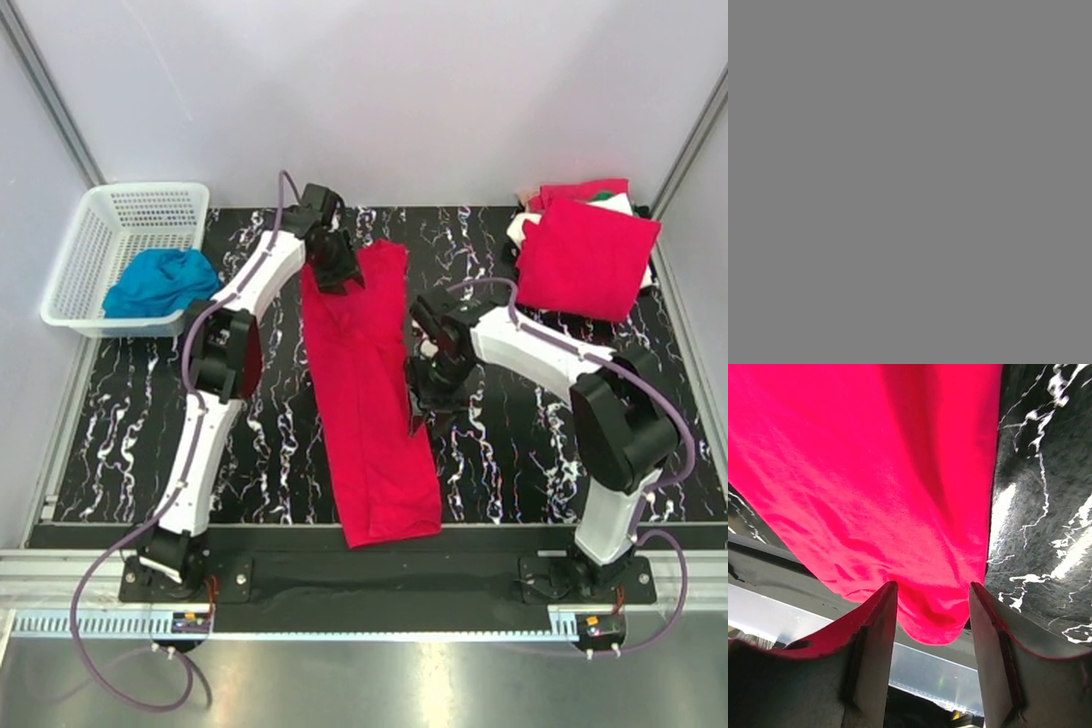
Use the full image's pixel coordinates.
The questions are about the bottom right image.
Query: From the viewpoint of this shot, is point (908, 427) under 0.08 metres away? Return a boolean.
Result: false
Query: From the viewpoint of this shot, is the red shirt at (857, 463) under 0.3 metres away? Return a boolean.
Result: true
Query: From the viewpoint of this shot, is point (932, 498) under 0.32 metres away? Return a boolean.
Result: true
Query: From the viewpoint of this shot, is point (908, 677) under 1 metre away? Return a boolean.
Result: true
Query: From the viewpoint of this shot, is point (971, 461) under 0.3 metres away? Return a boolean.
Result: true
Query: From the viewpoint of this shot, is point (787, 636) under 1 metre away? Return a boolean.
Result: true
